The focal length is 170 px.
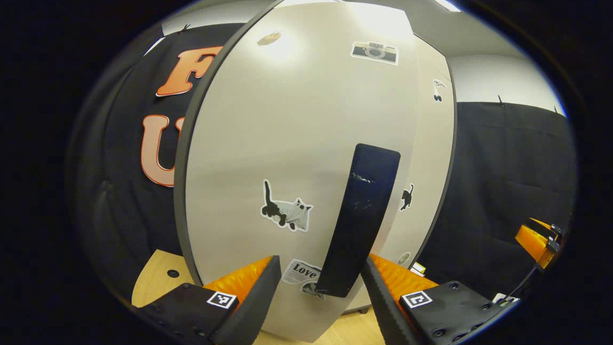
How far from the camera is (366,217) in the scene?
12.2 cm

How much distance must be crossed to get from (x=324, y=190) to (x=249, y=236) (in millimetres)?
104

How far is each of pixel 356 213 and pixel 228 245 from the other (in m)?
0.159

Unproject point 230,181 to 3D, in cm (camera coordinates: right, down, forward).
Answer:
(-8.0, 1.0, 16.7)

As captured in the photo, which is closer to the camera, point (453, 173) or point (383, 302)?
point (383, 302)

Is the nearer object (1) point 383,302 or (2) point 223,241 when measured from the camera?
(1) point 383,302

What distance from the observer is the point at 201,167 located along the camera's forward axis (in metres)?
0.169

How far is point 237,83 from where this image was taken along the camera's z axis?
152 millimetres

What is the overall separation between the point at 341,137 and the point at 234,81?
0.448 feet

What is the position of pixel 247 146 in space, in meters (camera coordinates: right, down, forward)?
(-0.058, -0.030, 0.159)

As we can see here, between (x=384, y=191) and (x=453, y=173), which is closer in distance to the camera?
(x=384, y=191)

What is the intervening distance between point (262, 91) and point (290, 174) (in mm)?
99

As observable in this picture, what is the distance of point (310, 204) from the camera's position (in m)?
0.153

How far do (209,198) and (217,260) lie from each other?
0.330ft

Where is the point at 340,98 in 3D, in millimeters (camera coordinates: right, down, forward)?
(29, -75, 137)

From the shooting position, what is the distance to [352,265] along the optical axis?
0.129 meters

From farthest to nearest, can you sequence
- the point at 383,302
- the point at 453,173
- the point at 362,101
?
the point at 453,173, the point at 362,101, the point at 383,302

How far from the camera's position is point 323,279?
0.452ft

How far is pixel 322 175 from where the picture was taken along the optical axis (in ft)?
0.487

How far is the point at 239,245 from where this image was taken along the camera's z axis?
0.174 meters

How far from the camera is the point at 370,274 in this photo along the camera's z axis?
10.2cm

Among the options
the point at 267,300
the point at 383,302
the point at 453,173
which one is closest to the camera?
the point at 383,302

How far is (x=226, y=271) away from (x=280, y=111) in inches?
9.36
